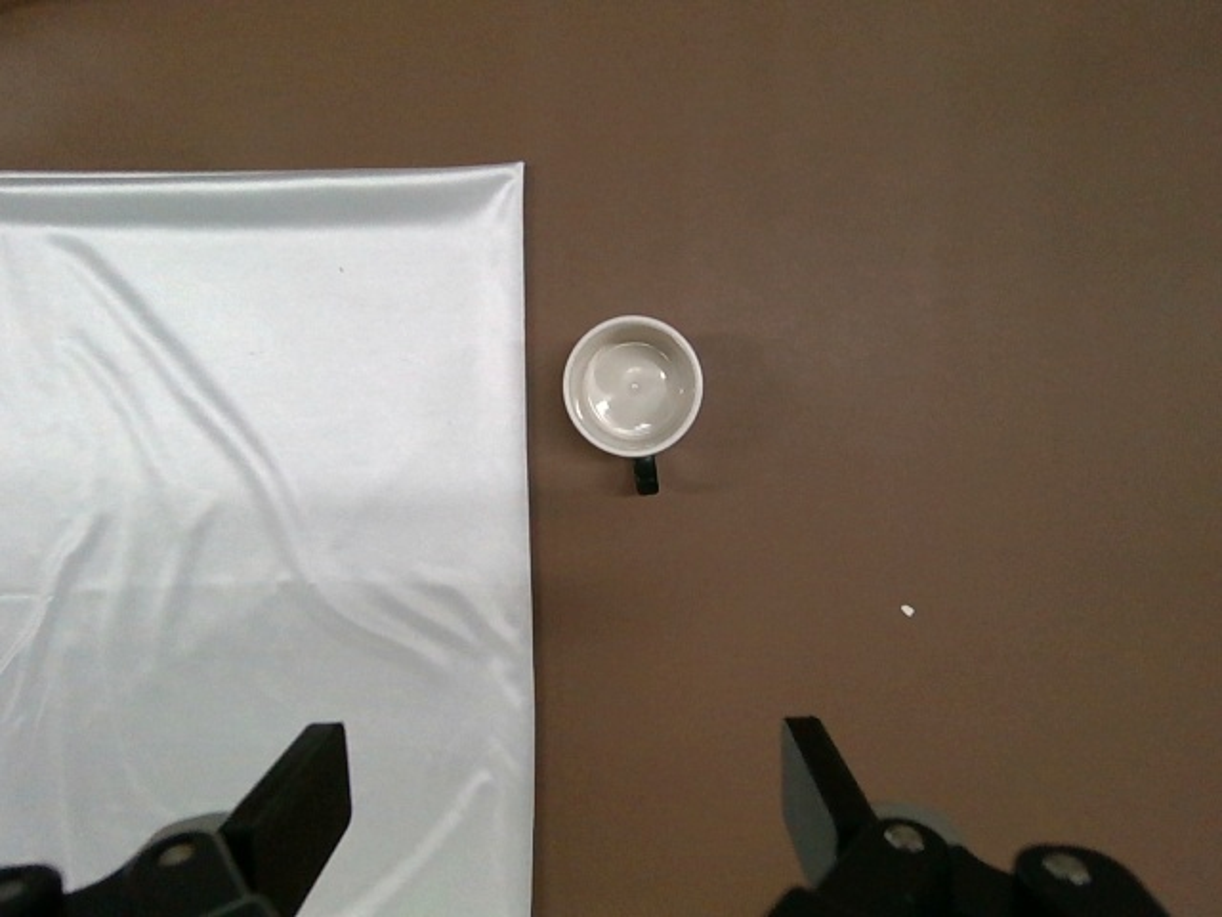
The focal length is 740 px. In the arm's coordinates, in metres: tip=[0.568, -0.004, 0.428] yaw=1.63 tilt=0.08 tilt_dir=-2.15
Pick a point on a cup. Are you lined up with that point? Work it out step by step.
Cup: pixel (634, 381)
Spot straight below the gripper: (634, 500)
Error right in the image: about 0.003 m
Error up in the image: about 0.094 m
Image right, in the arm's axes = (cos(yaw), sin(yaw)) = (cos(1.63), sin(1.63)) = (-0.059, 0.998)
Image up, in the arm's axes = (-sin(yaw), cos(yaw)) = (-0.998, -0.059)
Move = error right * image right + error up * image up = 0.003 * (-0.059, 0.998) + 0.094 * (-0.998, -0.059) = (-0.094, -0.003) m
New position = tip + move = (0.568, -0.004) + (-0.094, -0.003) = (0.474, -0.007) m
Length of the move = sqrt((-0.094)^2 + (-0.003)^2) = 0.094 m
Lined up (within 0.02 m)? 0.094 >= 0.02, so no
